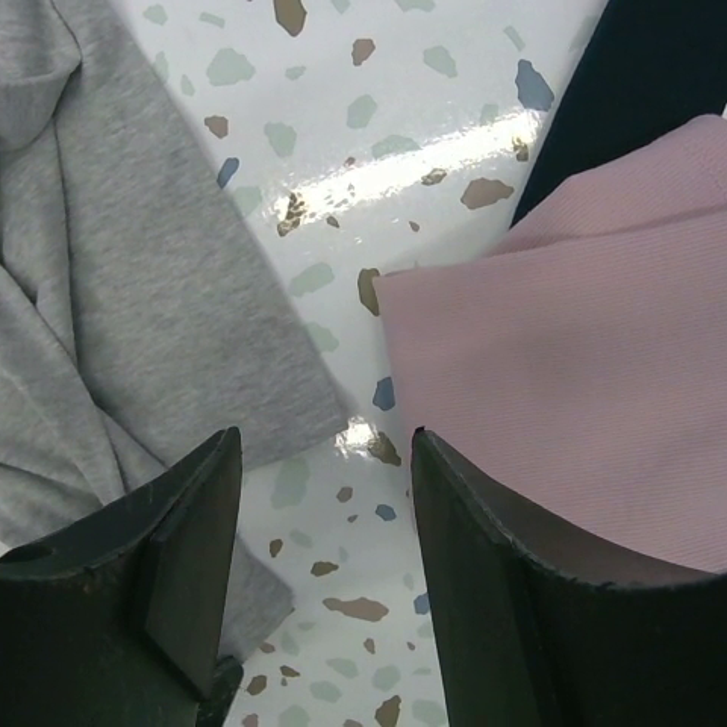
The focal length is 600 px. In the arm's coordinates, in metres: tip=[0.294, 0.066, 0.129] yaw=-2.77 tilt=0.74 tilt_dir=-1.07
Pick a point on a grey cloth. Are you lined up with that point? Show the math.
Grey cloth: at (61, 309)
Going straight down, the gripper lands at: (359, 375)
Offset right in the picture ≈ -0.131 m
Offset up in the picture ≈ 0.031 m
Picture right, in the arm's axes = (cos(yaw), sin(yaw)) = (cos(-2.77), sin(-2.77)) = (-0.932, -0.363)
Picture up, in the arm's axes = (-sin(yaw), cos(yaw)) = (0.363, -0.932)
Move = offset right × picture right + offset up × picture up = -0.131 × (-0.932, -0.363) + 0.031 × (0.363, -0.932) = (0.133, 0.019) m
New position = tip + move = (0.294, 0.066) + (0.133, 0.019) = (0.427, 0.085) m
Distance to move = √(0.133² + 0.019²) = 0.134 m
Lined up (within 0.02 m)? 0.134 ≥ 0.02, so no
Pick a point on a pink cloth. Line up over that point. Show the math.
Pink cloth: at (609, 362)
Going straight down, the gripper lands at: (359, 375)
Offset right in the picture ≈ 0.089 m
Offset up in the picture ≈ 0.014 m
Picture right, in the arm's axes = (cos(yaw), sin(yaw)) = (cos(-2.77), sin(-2.77)) = (-0.932, -0.363)
Picture up, in the arm's axes = (-sin(yaw), cos(yaw)) = (0.363, -0.932)
Move = offset right × picture right + offset up × picture up = 0.089 × (-0.932, -0.363) + 0.014 × (0.363, -0.932) = (-0.078, -0.045) m
New position = tip + move = (0.294, 0.066) + (-0.078, -0.045) = (0.216, 0.021) m
Distance to move = √((-0.078)² + (-0.045)²) = 0.090 m
Lined up already (within 0.02 m)? 0.090 ≥ 0.02, so no
